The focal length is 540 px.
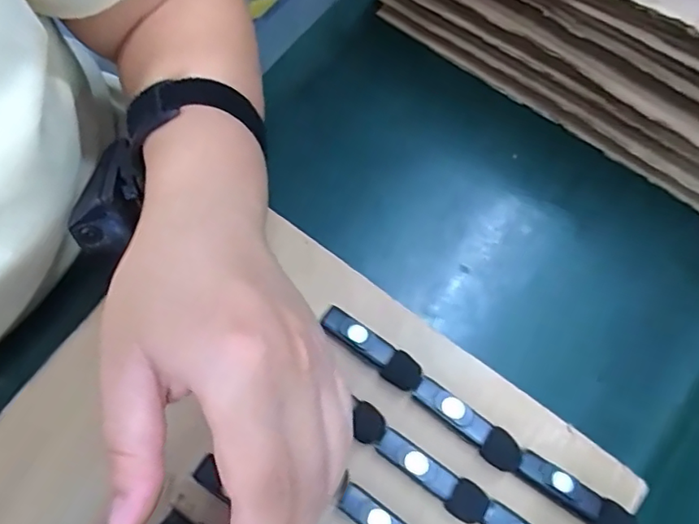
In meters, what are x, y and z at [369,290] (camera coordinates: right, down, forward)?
(0.012, 0.017, 0.328)

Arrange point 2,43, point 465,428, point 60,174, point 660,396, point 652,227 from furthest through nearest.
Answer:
point 652,227 → point 660,396 → point 465,428 → point 60,174 → point 2,43

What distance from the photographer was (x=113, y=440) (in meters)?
0.17

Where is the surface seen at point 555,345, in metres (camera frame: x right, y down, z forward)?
(0.129, 0.053, 0.343)

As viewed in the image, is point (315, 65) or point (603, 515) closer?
point (603, 515)

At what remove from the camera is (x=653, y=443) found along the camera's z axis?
1.061 feet

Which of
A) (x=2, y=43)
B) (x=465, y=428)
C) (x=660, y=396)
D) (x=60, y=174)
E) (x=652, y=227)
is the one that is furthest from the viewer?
(x=652, y=227)

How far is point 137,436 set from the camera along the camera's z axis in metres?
0.17

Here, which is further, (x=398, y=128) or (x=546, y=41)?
(x=398, y=128)

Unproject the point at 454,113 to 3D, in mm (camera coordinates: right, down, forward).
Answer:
(78, -110, 406)

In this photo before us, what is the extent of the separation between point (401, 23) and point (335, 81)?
0.07m

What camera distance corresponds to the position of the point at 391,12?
16.09 inches

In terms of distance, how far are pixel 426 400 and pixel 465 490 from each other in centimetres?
5.0

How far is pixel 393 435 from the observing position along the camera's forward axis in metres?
0.29

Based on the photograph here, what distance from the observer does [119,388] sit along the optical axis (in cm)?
17.8

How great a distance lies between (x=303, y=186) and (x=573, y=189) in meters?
0.18

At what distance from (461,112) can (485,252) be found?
4.41 inches

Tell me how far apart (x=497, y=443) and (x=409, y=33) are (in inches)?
11.71

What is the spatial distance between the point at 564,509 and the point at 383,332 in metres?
0.13

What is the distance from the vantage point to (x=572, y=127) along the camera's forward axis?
1.266 feet

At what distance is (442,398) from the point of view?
0.30 meters

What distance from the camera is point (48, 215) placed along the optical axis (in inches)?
10.44

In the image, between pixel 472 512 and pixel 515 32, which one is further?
pixel 515 32
